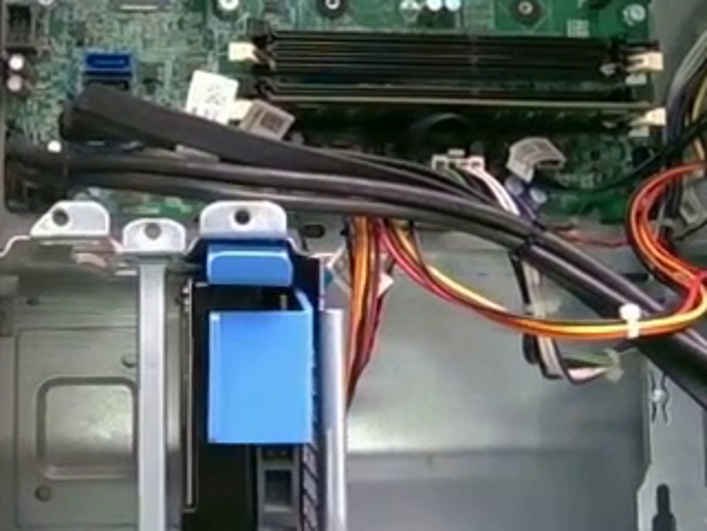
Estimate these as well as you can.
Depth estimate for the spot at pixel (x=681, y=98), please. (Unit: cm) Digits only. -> 33.9
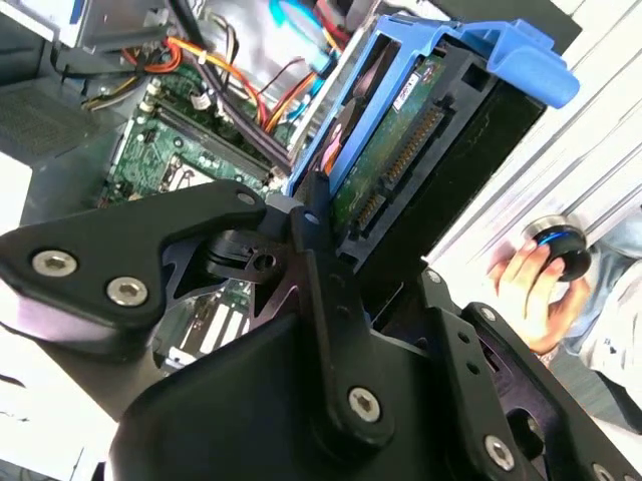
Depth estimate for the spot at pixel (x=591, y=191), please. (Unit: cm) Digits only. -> 44.2
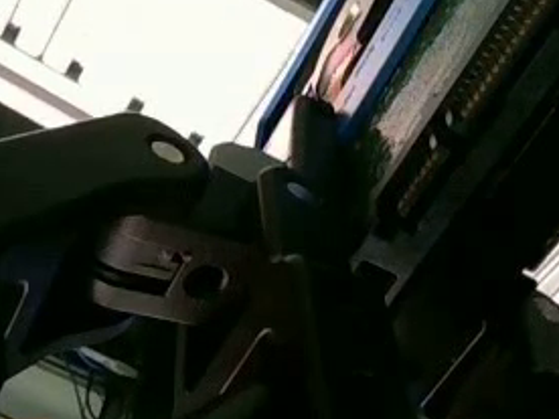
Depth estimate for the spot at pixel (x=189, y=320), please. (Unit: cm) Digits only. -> 11.3
